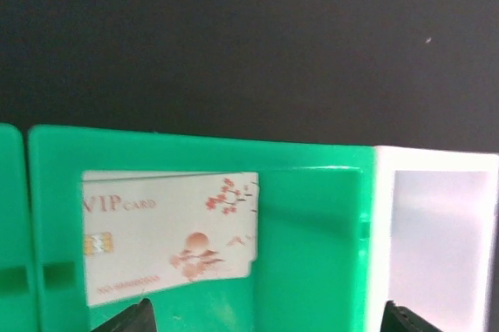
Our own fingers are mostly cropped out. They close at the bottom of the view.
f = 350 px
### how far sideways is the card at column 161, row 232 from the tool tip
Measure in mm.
51 mm left

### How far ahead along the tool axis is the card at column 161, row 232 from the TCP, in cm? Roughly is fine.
7 cm

